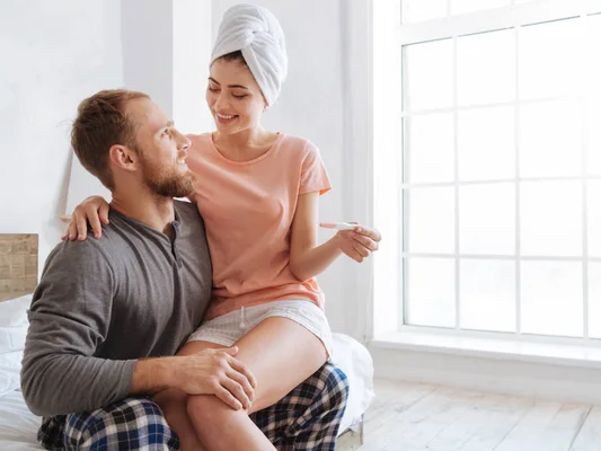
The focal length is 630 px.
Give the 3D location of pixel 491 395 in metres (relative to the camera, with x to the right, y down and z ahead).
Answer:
(0.87, 0.78, 2.89)

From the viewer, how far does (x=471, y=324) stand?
3.34 meters

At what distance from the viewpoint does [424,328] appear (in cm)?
347

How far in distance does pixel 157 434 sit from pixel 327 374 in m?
0.44

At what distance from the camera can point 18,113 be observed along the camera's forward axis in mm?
2925

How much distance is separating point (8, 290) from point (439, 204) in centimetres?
216

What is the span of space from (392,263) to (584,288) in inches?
38.2

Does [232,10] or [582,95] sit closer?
[232,10]

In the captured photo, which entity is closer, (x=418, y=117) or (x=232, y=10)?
(x=232, y=10)

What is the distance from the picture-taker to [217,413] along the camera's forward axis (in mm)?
1107

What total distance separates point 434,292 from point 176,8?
2098 millimetres

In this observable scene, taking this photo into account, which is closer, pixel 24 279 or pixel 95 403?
pixel 95 403

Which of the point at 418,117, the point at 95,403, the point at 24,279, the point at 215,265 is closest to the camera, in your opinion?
the point at 95,403

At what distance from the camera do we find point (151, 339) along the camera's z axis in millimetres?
1274

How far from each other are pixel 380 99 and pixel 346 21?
1.47 feet

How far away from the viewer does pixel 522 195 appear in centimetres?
320

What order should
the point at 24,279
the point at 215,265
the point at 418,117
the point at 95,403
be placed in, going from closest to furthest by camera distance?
the point at 95,403, the point at 215,265, the point at 24,279, the point at 418,117

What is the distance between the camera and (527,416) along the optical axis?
2530 mm

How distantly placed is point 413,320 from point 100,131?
256 centimetres

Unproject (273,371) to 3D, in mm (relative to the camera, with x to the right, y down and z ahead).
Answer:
(-53, 289, 1252)

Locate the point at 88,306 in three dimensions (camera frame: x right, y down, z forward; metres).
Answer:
(-0.37, 0.14, 1.12)

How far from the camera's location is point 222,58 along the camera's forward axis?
154cm

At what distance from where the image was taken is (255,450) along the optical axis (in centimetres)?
109
